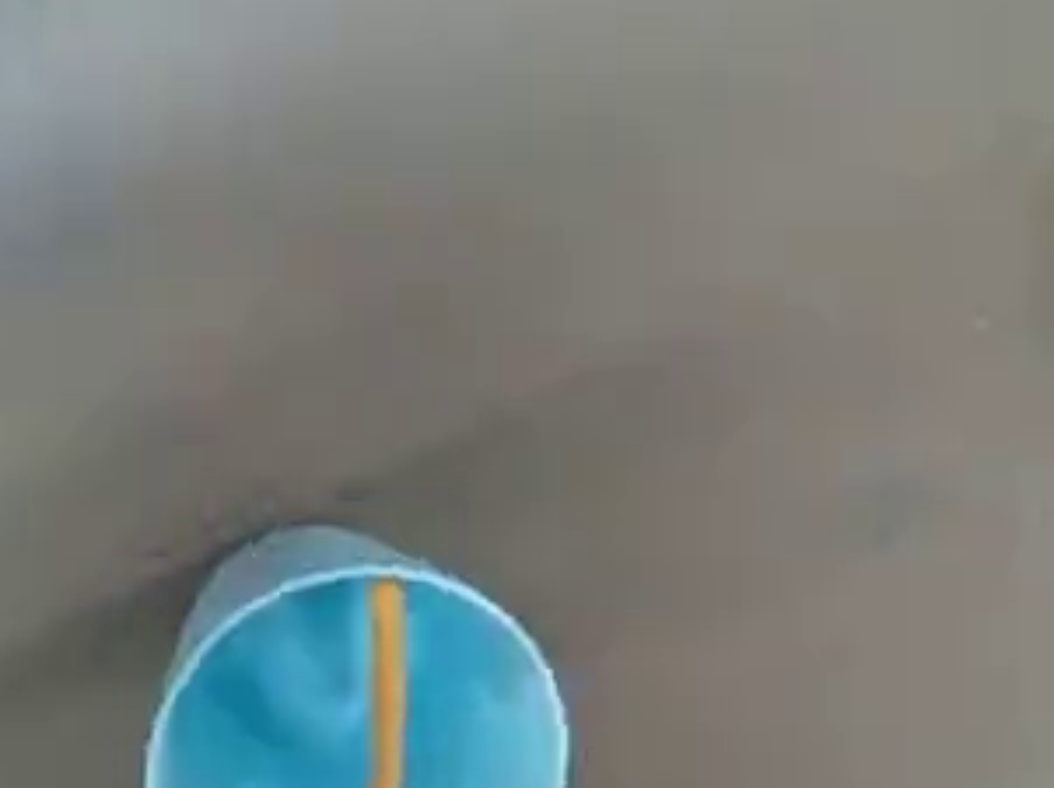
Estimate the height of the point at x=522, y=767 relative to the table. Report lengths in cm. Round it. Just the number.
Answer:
7
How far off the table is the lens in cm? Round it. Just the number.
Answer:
30
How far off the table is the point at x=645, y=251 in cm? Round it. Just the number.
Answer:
0
